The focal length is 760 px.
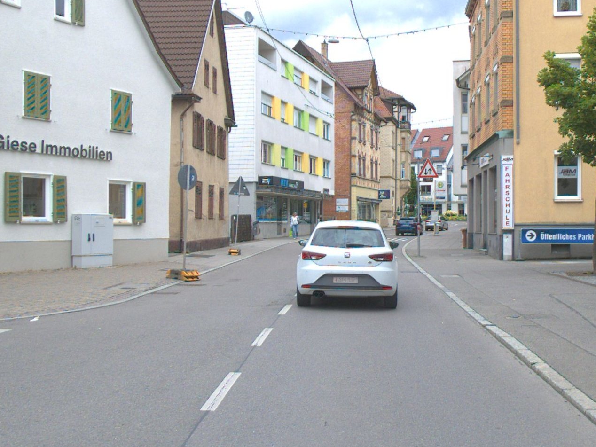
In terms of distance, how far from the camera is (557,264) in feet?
74.0

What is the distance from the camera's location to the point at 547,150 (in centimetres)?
2605

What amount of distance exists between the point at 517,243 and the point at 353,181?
46.0 meters

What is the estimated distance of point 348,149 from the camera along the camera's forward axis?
72130 millimetres

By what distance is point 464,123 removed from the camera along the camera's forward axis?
135ft

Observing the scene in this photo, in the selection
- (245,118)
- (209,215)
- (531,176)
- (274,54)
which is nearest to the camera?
(531,176)

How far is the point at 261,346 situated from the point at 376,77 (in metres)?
70.7

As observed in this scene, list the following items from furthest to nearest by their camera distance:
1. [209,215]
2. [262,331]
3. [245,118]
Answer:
[245,118]
[209,215]
[262,331]

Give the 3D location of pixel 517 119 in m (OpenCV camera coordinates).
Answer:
(7.75, -3.51, 26.27)

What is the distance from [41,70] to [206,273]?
6586 millimetres

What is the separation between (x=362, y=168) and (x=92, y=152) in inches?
2129

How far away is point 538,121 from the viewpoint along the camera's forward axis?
85.9 ft

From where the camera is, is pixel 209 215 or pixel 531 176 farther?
pixel 209 215

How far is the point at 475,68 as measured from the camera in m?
34.0

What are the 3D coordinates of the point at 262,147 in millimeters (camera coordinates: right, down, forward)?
(-2271, -4681, 49411)

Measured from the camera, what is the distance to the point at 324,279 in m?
12.0

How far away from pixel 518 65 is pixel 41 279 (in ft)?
56.5

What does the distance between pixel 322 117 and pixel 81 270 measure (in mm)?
43144

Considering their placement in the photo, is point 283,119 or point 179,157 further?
point 283,119

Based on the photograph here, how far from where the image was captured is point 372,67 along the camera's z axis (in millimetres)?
75765

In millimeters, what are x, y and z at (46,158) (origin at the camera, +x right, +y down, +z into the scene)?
(-6538, -1618, 20426)

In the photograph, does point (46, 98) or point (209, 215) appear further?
point (209, 215)

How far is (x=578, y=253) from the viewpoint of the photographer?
25.8 m
